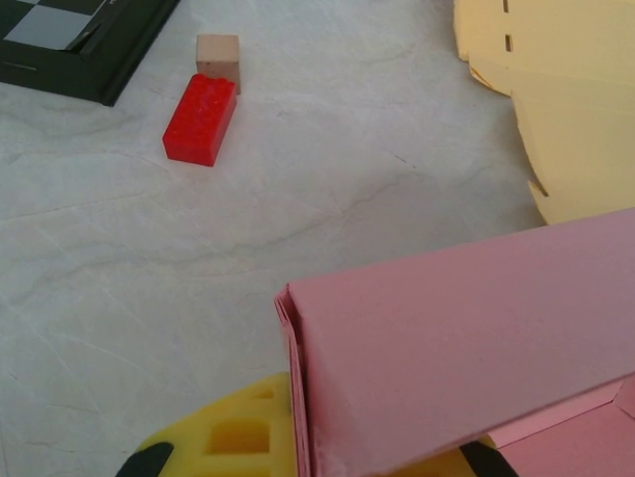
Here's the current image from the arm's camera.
Q: Distance of the small wooden block located at (x=218, y=56) from camera < 490mm? (Y/N)
A: Y.
Q: What's the distance from my viewpoint to pixel (x=8, y=445) in millimeters?
A: 182mm.
Q: What's the spatial distance between the small wooden block located at (x=218, y=56) and pixel (x=459, y=87) in millimeters?
A: 196mm.
